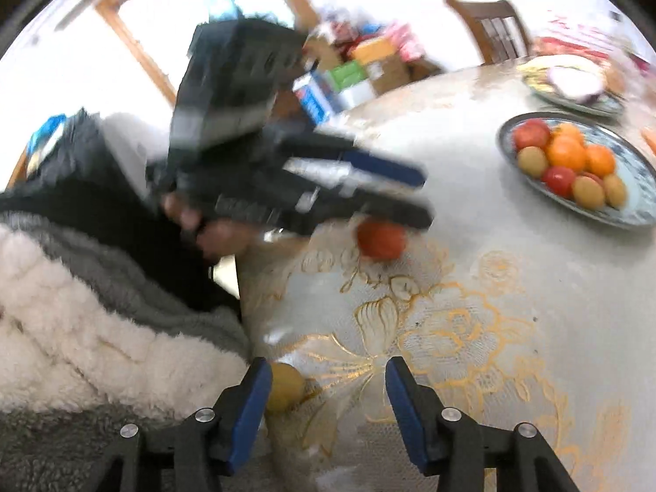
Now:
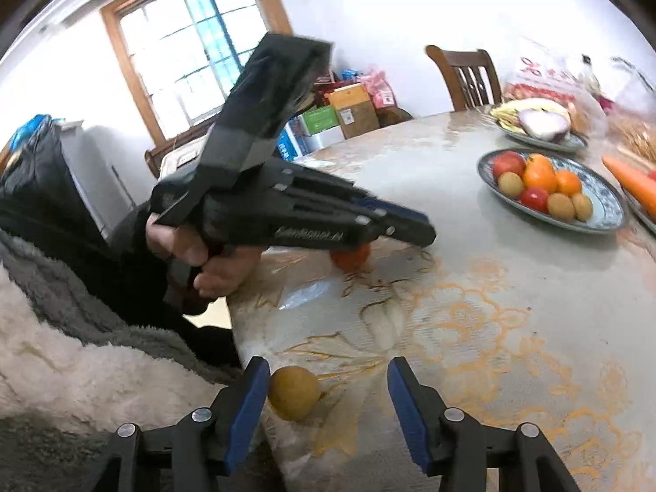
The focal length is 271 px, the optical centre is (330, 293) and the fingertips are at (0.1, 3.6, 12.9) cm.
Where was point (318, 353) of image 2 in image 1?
[311, 353]
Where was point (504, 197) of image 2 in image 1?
[525, 176]
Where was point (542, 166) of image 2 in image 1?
[570, 139]
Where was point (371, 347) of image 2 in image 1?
[361, 351]
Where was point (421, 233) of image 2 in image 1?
[411, 217]
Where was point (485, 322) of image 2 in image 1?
[481, 332]
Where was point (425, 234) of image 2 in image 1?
[417, 219]
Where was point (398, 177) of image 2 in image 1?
[414, 145]
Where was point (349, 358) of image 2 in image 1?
[339, 360]
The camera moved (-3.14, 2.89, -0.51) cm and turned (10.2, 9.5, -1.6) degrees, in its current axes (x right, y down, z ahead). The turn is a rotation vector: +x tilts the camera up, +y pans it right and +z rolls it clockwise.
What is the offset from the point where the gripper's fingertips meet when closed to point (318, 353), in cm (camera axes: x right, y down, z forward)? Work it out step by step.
Same point in image 1: (311, 353)
Lens distortion: small
With the camera's turn undone = (311, 353) rotated by (-10.2, -9.5, 1.6) degrees = (260, 408)
Parallax in x = 260 - 318 = -58 px
Pixels from centre = 260 - 330 = -70 px
Depth = (focal length * move right - pixels from centre * move ahead) / parallax = (271 * (-3.14) - (-70) * (-0.51)) / (-58) = (-850.94 - 35.7) / (-58) = -886.64 / (-58) = 15.3 cm
Right of the camera = (x - centre x) * depth / focal length = (318 - 330) * 15.3 / 271 = -0.7 cm
Down from the camera = (y - centre y) * depth / focal length = (353 - 293) * 15.3 / 271 = 3.4 cm
Offset = (right, down, depth) - fingertips = (-0.7, 3.4, 15.3) - (0.1, 3.6, 12.9) = (-0.8, -0.2, 2.4) cm
Would closing now pinch that exact spot? no
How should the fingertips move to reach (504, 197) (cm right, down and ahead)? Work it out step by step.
Same point in image 1: (525, 176)
Lens distortion: large, but it has little effect on this depth
With the camera's turn undone = (525, 176) rotated by (-10.2, -9.5, 1.6) degrees = (458, 242)
Parallax in x = 458 - 504 = -46 px
Pixels from centre = 458 - 330 = 128 px
Depth = (focal length * move right - pixels from centre * move ahead) / parallax = (271 * (-3.14) - 128 * (-0.51)) / (-46) = (-850.94 - (-65.28)) / (-46) = -785.66 / (-46) = 17.1 cm
Right of the camera: about 13.7 cm
Down from the camera: about -7.6 cm
Offset = (right, down, depth) - fingertips = (13.7, -7.6, 17.1) - (0.1, 3.6, 12.9) = (13.6, -11.2, 4.2) cm
Would closing now pinch that exact spot? no
